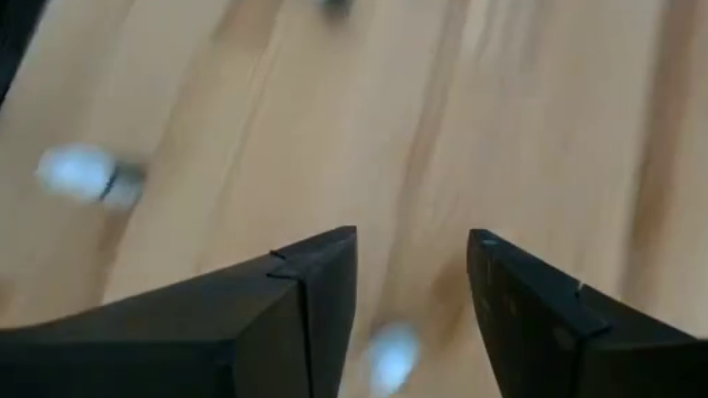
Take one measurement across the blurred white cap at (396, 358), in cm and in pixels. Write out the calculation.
True size ~ 2.0 cm
Edges: (369, 362), (417, 356)
Size in the image = sqrt((417 - 369)**2 + (362 - 356)**2) = 48 px
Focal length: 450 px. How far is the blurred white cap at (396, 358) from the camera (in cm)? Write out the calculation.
Distance = focal length * true size / size in the image = 450 * 2.0 / 48 = 18.8 cm
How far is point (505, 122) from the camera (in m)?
0.20
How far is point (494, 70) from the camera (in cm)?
20.9
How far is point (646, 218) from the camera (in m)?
0.19
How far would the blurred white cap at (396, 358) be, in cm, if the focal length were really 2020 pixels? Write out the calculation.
Distance = focal length * true size / size in the image = 2020 * 2.0 / 48 = 84.2 cm
